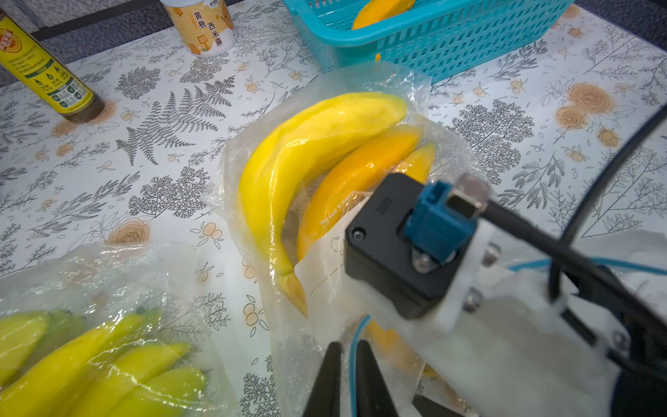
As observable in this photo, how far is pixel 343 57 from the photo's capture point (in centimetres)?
21.1

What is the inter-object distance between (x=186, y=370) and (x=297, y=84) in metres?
0.297

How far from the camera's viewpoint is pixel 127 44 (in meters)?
0.393

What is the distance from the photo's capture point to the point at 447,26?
0.220 metres

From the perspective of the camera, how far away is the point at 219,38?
0.351 meters

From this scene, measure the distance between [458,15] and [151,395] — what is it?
35.1 cm

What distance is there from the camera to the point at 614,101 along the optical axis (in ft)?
0.876

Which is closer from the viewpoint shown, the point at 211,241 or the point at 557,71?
the point at 211,241

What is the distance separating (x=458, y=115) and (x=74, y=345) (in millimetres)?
365

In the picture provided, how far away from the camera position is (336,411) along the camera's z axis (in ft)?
0.210

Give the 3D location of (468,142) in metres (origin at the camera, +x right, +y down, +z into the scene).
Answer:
(0.143, -0.065, 0.260)

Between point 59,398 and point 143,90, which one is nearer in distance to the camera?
point 59,398

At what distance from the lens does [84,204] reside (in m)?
0.271

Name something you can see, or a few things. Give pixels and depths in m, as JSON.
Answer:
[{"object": "teal basket", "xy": [467, 34], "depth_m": 0.242}]

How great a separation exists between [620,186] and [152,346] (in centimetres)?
41.1

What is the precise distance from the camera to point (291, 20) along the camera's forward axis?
0.389 meters

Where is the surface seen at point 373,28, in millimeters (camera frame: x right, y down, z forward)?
(30, -124, 184)
